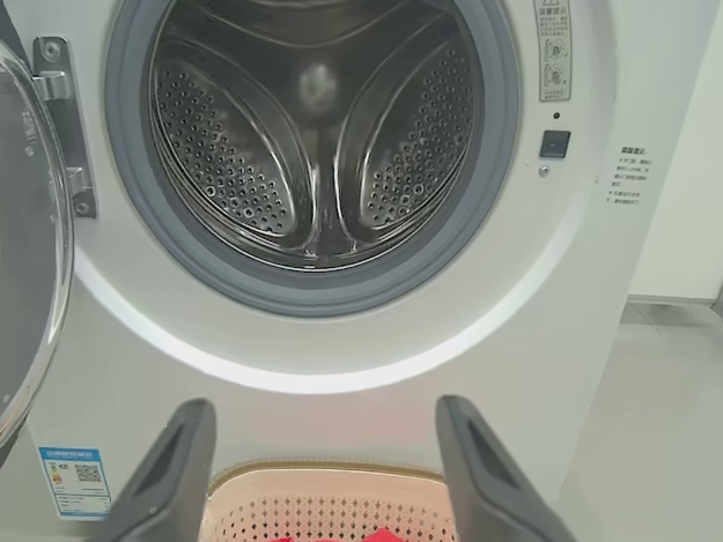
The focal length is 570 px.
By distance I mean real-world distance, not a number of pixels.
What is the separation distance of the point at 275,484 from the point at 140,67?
1.380ft

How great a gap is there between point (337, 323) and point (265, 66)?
402 millimetres

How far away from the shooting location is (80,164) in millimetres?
476

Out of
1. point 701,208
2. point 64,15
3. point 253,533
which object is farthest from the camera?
point 701,208

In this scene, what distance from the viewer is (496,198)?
523 millimetres

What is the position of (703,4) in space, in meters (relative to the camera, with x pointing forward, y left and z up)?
(0.455, -0.249, 0.194)

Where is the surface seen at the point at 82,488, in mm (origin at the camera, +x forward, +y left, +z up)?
(594, 317, -246)

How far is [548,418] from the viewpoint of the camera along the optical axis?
2.013ft

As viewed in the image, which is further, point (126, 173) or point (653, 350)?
point (653, 350)

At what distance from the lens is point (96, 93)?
1.504ft

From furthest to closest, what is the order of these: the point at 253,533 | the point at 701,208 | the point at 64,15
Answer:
the point at 701,208 → the point at 253,533 → the point at 64,15

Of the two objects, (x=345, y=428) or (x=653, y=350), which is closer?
(x=345, y=428)

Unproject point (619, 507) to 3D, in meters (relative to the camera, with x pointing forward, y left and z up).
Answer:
(0.834, -0.388, -0.355)

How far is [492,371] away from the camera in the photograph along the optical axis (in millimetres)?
586

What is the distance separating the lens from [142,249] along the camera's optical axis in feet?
1.687

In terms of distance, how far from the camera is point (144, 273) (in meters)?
0.521

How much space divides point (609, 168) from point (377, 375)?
27.8 cm

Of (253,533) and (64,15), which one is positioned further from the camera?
(253,533)

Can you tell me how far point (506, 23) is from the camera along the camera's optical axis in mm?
467

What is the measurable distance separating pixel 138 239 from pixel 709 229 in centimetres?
117.6

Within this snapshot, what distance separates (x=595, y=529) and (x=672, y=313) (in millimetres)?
691

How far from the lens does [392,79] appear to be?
0.790 meters

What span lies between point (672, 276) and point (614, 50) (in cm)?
97.2
